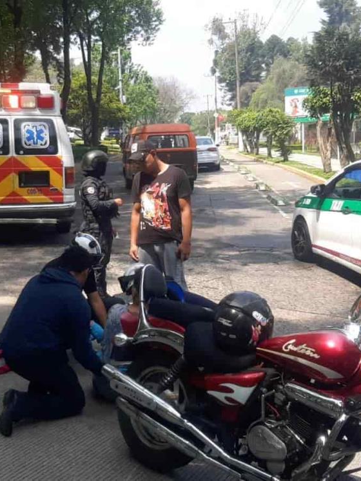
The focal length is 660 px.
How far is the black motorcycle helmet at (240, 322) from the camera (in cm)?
329.7
